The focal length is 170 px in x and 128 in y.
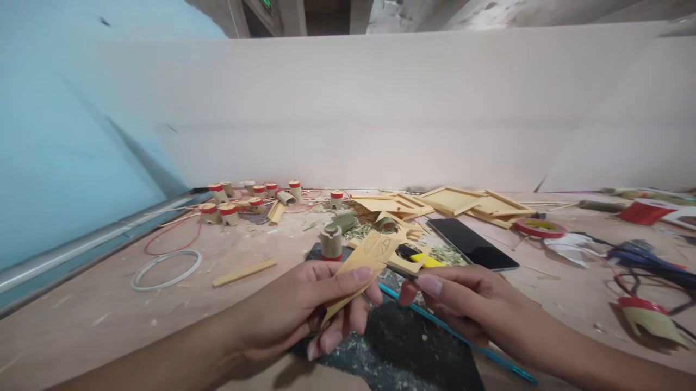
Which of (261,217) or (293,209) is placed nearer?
(261,217)

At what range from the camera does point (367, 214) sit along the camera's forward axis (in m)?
0.444

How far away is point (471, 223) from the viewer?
408mm

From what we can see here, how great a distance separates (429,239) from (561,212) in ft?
1.473

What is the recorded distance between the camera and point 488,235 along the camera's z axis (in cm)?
36.5

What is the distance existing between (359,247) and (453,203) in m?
0.383

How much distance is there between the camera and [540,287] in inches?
10.00

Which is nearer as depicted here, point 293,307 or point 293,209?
point 293,307

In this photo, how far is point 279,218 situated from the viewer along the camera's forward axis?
423mm

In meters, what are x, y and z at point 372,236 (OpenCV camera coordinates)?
(0.031, 0.059, 0.183)

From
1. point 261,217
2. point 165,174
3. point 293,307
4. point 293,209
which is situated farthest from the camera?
point 165,174

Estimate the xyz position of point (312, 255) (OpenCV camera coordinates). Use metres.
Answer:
(-0.058, 0.149, 0.310)

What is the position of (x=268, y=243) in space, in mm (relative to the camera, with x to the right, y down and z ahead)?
(-155, 132, 344)

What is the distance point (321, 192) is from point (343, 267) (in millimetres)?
442

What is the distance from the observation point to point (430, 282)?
14.0 cm

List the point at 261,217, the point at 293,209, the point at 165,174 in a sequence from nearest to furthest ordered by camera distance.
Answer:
1. the point at 261,217
2. the point at 293,209
3. the point at 165,174

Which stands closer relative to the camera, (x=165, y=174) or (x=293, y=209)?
(x=293, y=209)

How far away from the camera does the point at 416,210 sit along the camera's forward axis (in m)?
0.393

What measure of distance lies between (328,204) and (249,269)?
0.273 meters

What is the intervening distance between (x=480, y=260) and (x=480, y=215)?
2.042ft

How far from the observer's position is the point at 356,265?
0.170 metres

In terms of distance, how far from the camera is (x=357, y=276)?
152 mm

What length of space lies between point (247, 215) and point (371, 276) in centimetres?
40.6
